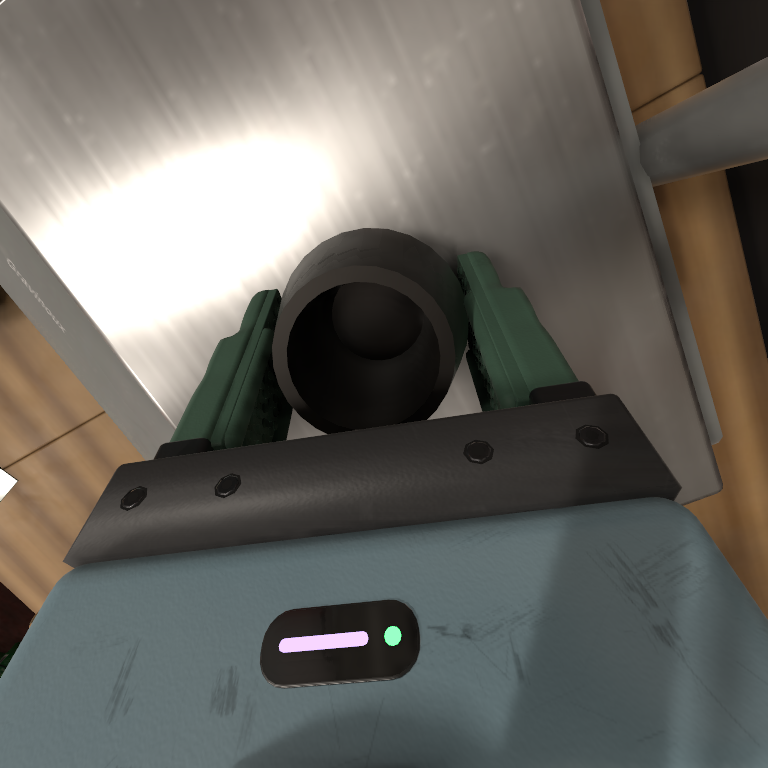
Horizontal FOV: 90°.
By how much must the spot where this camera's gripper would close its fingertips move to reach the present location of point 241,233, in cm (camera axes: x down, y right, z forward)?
(-3.0, -5.4, 0.6)

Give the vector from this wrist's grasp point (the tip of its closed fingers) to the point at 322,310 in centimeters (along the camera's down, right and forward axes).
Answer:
(0.5, -1.8, -1.0)

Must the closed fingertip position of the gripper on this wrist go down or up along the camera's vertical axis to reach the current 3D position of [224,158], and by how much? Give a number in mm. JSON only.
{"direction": "up", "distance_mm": 55}

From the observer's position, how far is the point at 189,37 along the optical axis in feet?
0.441

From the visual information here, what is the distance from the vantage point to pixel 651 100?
22.2cm

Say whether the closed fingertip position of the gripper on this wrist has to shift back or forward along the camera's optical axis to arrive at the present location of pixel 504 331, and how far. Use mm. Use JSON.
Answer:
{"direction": "back", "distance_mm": 51}

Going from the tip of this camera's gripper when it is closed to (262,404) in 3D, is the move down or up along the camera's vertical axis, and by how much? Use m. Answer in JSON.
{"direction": "down", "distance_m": 0.038}

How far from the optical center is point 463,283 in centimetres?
12.9

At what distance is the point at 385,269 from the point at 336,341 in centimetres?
7.5

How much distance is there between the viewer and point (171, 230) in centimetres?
15.6

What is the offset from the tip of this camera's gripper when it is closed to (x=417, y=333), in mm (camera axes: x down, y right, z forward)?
(9, 19, 17)

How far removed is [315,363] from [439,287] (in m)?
0.048

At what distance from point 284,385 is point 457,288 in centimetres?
6.2

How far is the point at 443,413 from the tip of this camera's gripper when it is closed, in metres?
0.063

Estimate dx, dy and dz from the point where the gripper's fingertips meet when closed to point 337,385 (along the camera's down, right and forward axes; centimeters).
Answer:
(3.2, -1.1, -2.1)

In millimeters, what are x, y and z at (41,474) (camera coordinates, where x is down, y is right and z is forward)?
(78, -293, 327)

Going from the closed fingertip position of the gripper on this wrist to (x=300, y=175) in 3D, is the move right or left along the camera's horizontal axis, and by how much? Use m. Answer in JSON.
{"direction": "left", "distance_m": 0.028}

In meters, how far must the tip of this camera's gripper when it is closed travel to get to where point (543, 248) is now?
0.072

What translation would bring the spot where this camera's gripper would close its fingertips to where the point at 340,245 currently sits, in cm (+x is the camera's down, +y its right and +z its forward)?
(-0.9, -0.8, -3.9)

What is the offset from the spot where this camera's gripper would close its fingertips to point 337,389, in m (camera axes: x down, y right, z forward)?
(0.033, -0.011, -0.023)
